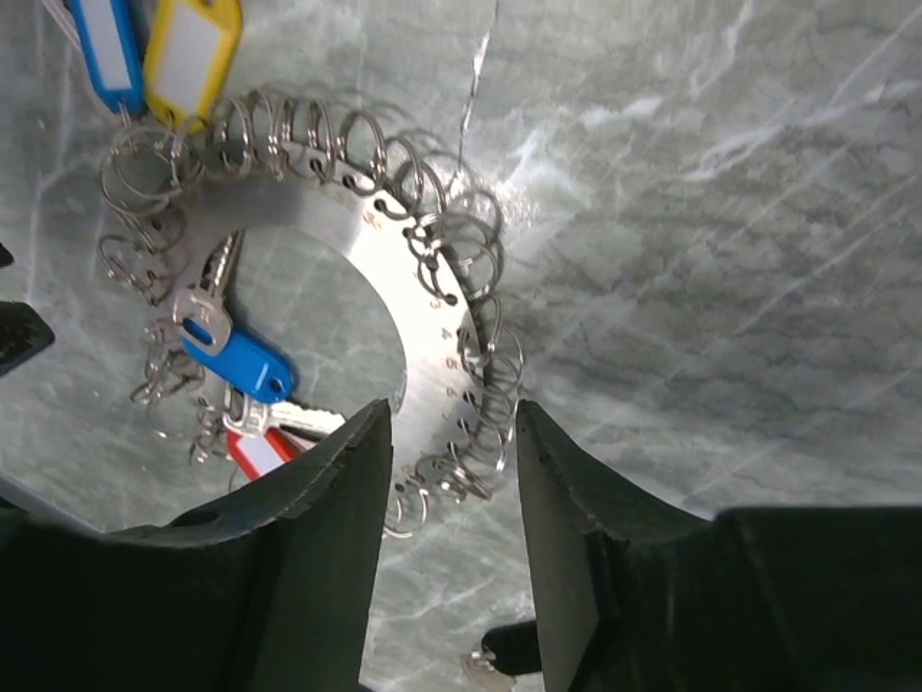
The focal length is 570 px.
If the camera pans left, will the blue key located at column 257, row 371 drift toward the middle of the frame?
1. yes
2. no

1

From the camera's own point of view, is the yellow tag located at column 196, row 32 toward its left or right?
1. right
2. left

2

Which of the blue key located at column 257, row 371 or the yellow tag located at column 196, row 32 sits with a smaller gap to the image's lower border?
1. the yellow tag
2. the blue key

2

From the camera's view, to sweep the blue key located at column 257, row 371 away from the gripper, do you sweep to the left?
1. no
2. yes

2

